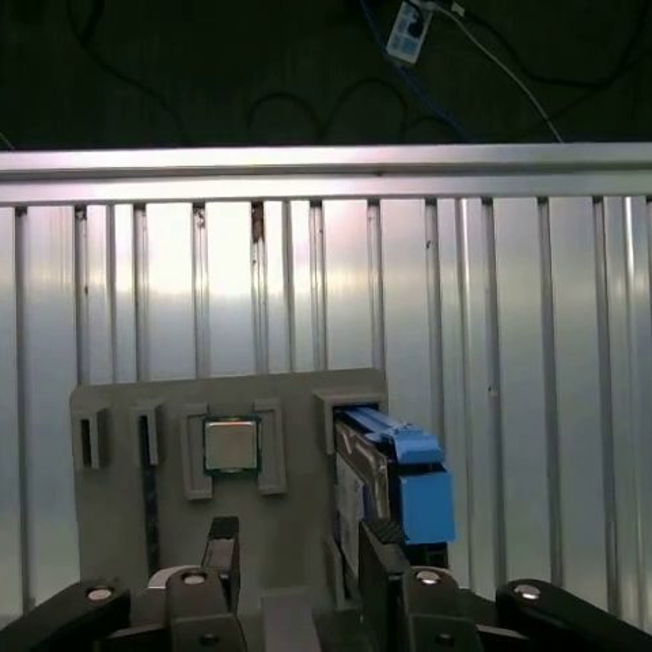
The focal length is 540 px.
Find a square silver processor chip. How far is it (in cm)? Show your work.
Location: (231, 447)
Endpoints: (204, 446), (257, 446)
Size in the image = 257 - 204 = 53 px
Actual size ≈ 3.3 cm
Distance from the camera = focal length * actual size / size in the image = 540 * 3.3 / 53 = 33.6 cm
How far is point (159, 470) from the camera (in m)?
0.35
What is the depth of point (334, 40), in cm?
122.2
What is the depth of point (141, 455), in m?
0.33
